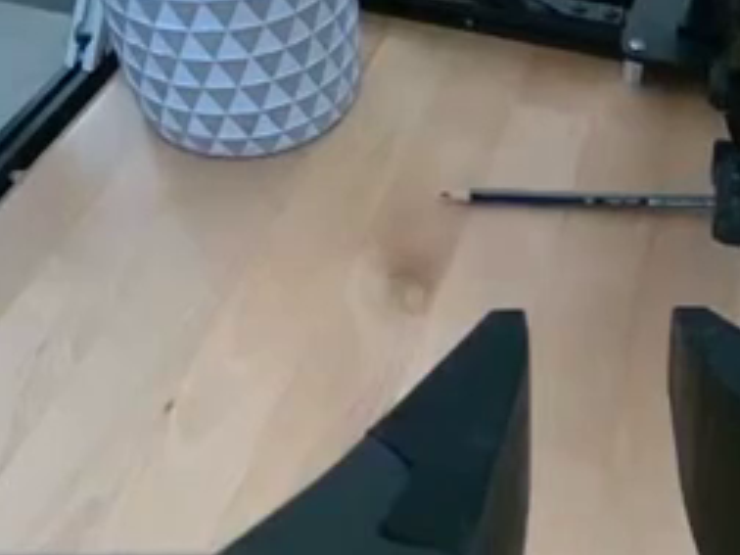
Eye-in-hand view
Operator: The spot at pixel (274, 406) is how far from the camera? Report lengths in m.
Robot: Estimated at 0.434 m.
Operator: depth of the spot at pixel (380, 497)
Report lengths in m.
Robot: The spot at pixel (380, 497) sits about 0.068 m away.
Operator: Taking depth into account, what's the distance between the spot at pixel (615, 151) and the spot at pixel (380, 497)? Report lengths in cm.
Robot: Close to 47.6 cm.
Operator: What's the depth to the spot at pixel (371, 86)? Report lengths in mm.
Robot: Close to 568 mm.
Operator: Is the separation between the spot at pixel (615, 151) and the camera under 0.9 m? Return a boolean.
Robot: true
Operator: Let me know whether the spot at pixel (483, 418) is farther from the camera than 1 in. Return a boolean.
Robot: true
